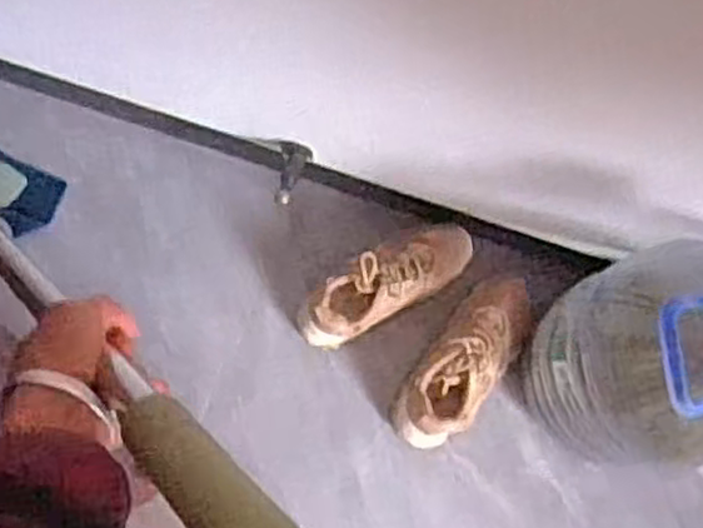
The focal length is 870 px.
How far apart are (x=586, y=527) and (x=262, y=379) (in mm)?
456

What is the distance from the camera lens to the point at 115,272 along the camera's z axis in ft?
3.835

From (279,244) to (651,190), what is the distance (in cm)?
47.9

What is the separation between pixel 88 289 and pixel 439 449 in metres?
0.509

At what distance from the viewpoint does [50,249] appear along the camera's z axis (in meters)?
1.163

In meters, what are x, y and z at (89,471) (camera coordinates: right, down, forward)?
(-0.115, 0.091, 0.388)

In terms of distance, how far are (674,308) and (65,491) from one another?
21.65 inches

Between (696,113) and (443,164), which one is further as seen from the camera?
(443,164)

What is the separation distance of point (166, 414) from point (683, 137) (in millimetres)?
736

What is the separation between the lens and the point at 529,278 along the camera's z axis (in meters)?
1.142

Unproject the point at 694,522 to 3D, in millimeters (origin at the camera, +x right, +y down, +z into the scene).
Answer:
(434, 325, 1153)

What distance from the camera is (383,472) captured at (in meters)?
1.153

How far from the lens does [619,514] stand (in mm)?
1158

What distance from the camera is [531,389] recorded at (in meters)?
1.126

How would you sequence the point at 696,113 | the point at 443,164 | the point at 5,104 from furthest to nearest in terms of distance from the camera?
the point at 5,104 → the point at 443,164 → the point at 696,113

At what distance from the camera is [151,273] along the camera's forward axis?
1.177 metres

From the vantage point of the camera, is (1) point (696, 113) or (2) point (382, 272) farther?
(2) point (382, 272)

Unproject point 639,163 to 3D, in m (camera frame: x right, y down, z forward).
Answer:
(0.326, -0.114, 0.993)

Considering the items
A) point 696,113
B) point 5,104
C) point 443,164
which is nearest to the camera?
point 696,113

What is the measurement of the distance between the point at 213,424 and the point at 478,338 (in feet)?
1.214

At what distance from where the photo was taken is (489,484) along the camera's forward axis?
116.2 cm

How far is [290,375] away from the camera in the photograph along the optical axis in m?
1.172

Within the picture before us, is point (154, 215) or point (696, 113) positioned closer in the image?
point (696, 113)
